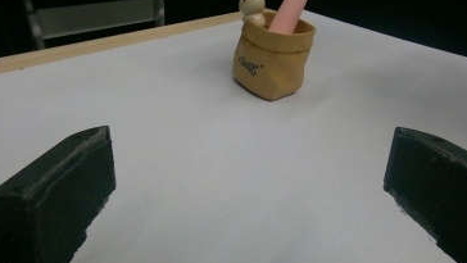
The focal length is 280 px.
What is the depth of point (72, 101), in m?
0.277
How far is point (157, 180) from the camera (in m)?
0.208
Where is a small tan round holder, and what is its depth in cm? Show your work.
Pixel: (271, 55)
Edge pixels: (237, 46), (303, 65)
Size in the image = sqrt((303 - 237)**2 + (65 - 46)**2) = 69 px
Actual size ~ 7.5 cm
Depth = focal length * actual size / size in the image = 280 * 7.5 / 69 = 30.4 cm
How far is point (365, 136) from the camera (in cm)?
27.9
